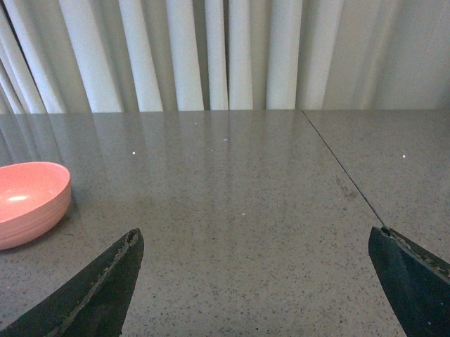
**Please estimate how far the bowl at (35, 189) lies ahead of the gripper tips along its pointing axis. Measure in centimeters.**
24.0

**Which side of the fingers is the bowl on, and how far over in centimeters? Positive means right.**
-26.8

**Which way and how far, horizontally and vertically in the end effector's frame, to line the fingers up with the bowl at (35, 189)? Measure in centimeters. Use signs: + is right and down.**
[-26.8, 14.1]

